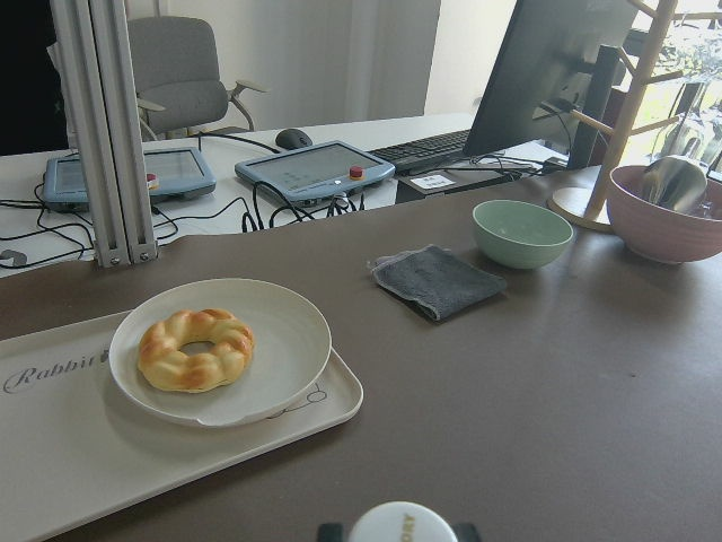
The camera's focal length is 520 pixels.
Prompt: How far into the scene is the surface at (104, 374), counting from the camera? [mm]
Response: 474 mm

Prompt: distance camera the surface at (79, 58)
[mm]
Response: 496 mm

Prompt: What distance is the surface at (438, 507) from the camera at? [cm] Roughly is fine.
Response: 40 cm

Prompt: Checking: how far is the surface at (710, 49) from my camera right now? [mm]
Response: 857 mm

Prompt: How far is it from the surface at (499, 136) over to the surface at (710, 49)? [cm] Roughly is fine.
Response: 38 cm

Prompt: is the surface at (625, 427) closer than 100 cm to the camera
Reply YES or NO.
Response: YES

